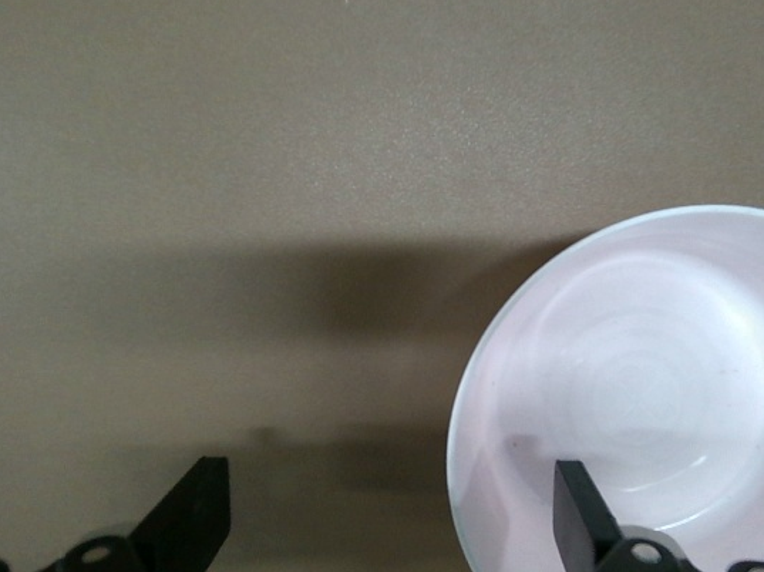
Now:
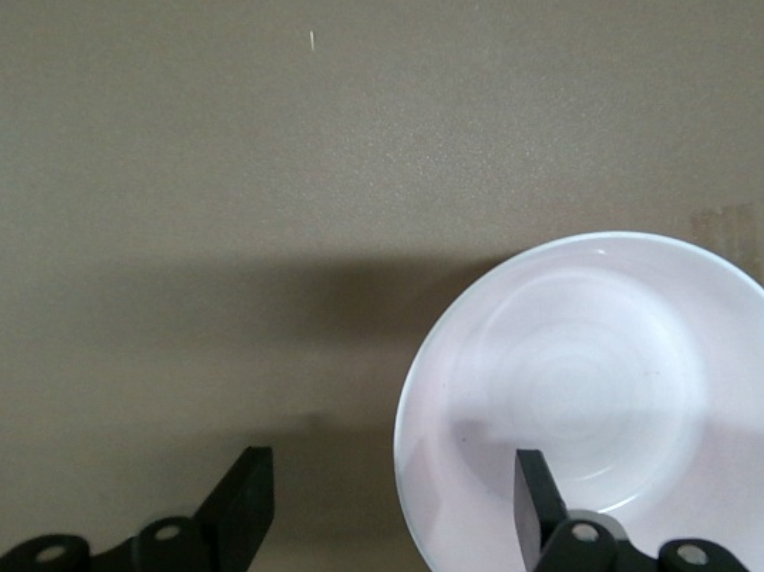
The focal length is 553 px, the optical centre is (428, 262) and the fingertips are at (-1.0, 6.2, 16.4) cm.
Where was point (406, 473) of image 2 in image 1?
[467, 491]
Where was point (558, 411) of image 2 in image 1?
[621, 414]
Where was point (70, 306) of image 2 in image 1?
[76, 293]
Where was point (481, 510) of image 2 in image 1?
[537, 526]
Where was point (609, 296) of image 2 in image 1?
[682, 283]
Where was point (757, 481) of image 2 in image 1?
out of view
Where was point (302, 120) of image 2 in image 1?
[334, 82]
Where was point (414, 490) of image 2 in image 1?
[476, 510]
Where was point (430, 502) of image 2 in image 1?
[495, 524]
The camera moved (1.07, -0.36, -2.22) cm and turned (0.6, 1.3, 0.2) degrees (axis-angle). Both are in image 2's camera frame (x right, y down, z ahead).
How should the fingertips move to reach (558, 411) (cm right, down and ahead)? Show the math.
In image 1: (621, 414)
Lens distortion: small
Corrected for the turn = (621, 414) rotated by (-0.6, -1.3, -0.2) degrees = (608, 418)
Disparity in x = 608 - 558 = 50 px
Pixels from centre = 608 - 428 = 180 px
Depth = (focal length · move right - pixels from centre · move ahead) / disparity = (553 · 1.07 - 180 · (-2.22)) / 50 = (591.71 - (-399.6)) / 50 = 991.31 / 50 = 19.8 cm
Right of the camera = (x - centre x) · depth / focal length = (558 - 428) · 19.8 / 553 = 4.7 cm
Down from the camera = (y - centre y) · depth / focal length = (411 - 262) · 19.8 / 553 = 5.3 cm
Offset = (right, down, depth) - fingertips = (4.7, 5.3, 19.8) - (-1.0, 6.2, 16.4) = (5.7, -0.9, 3.4) cm
Between the fingers? no
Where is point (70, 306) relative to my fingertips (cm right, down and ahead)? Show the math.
In image 1: (76, 293)
Lens distortion: small
Corrected for the turn = (76, 293) rotated by (-0.6, -1.3, -0.2) degrees = (58, 301)
Disparity in x = 58 - 70 = -12 px
Pixels from centre = 58 - 428 = -370 px
Depth = (focal length · move right - pixels from centre · move ahead) / disparity = (553 · 1.07 - (-370) · (-2.22)) / (-12) = (591.71 - 821.4) / (-12) = -229.69 / (-12) = 19.1 cm
Right of the camera = (x - centre x) · depth / focal length = (70 - 428) · 19.1 / 553 = -12.4 cm
Down from the camera = (y - centre y) · depth / focal length = (306 - 262) · 19.1 / 553 = 1.5 cm
Offset = (right, down, depth) - fingertips = (-12.4, 1.5, 19.1) - (-1.0, 6.2, 16.4) = (-11.4, -4.7, 2.7) cm
Between the fingers? no
